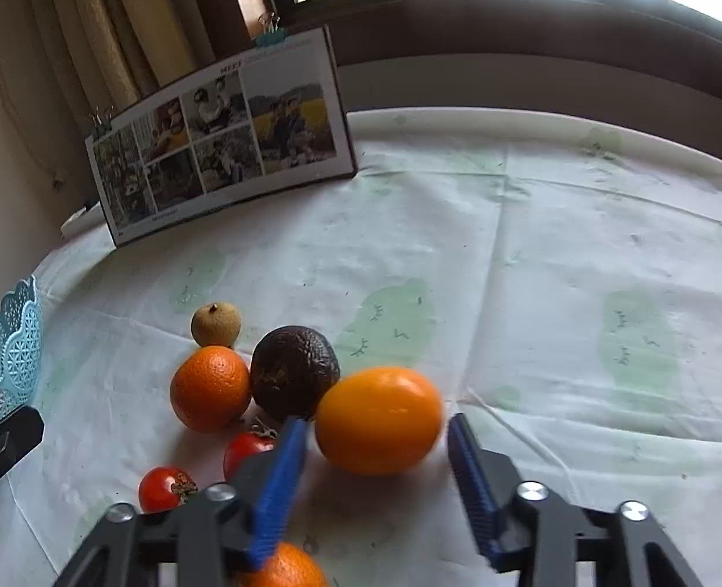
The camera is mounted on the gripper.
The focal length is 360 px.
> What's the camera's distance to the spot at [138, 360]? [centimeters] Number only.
19.5
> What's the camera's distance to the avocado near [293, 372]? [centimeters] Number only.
13.2
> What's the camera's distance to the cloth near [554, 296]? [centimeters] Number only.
15.8
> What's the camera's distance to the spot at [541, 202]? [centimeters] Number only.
21.5
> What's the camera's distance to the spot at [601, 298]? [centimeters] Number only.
15.0
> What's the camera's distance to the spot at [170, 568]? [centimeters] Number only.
9.9
